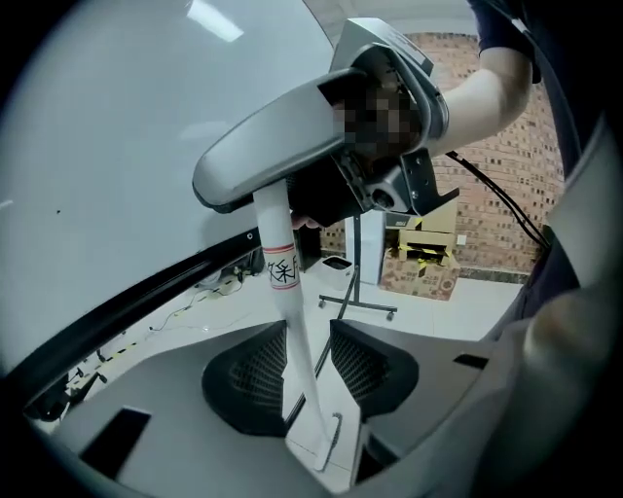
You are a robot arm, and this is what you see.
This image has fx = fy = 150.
Q: Give me the range from the camera to the spot at pixel (333, 237). Report lengths in mm. Number only.
A: 1737
Q: How far back from the lens is the spot at pixel (207, 176) in mm? Number only.
A: 73
Q: Pick the farther one: the spot at pixel (255, 153) or the spot at pixel (366, 236).
A: spot at pixel (366, 236)
Q: Find which of the spot at pixel (358, 241) and the spot at pixel (299, 154) lies farther from the camera.
A: spot at pixel (358, 241)
Q: Work out how far the spot at pixel (433, 283) is from the camera's viewpoint. Report lengths in mm. Number only.
A: 907
Q: For the log: distance between the spot at pixel (207, 176) and the spot at pixel (299, 154) in mm? Number only.
A: 55
